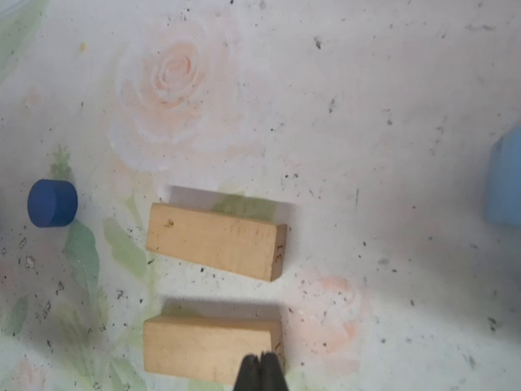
Which is nearest the camera out of the tan plank at (x=228, y=243) and the dark blue cylinder at (x=53, y=194)?
A) the tan plank
B) the dark blue cylinder
A) the tan plank

Straight-line distance, the tan plank at (x=228, y=243) to the dark blue cylinder at (x=53, y=194)?
A) 13.1 cm
B) 7.5 cm
C) 22.8 cm
D) 4.3 cm
A) 13.1 cm

open gripper how much for the tan plank at (x=228, y=243)?
A) 0.3 cm
B) 1.3 cm
C) 2.4 cm
D) 0.7 cm
C) 2.4 cm

narrower than 8 cm, the dark blue cylinder at (x=53, y=194)?
A) Yes
B) No
A) Yes

